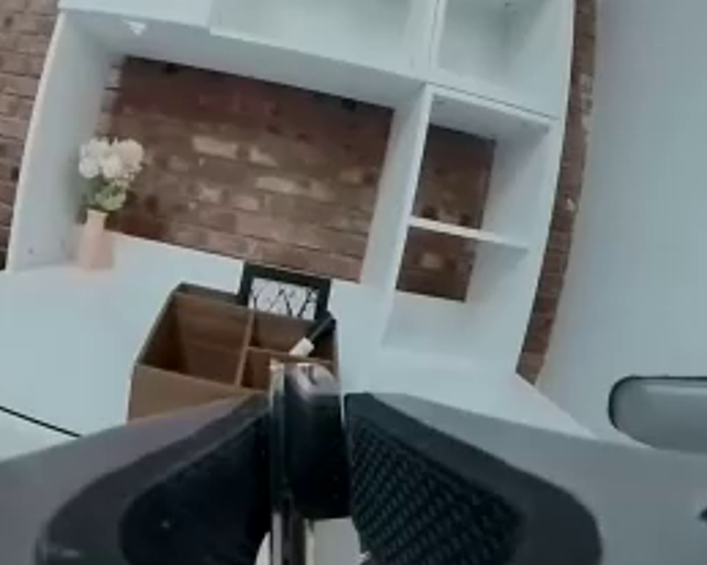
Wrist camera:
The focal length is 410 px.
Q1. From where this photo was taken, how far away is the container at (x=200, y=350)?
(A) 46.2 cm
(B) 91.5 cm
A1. A

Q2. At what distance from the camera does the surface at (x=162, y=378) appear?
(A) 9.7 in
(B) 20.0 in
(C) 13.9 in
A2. C

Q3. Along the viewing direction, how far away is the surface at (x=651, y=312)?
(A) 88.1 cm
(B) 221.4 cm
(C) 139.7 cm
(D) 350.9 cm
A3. A

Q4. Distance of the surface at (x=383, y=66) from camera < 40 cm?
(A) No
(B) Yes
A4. A

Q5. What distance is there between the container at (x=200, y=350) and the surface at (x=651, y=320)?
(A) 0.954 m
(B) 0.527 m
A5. A

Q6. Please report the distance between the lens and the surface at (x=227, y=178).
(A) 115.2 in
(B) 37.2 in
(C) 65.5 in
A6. B

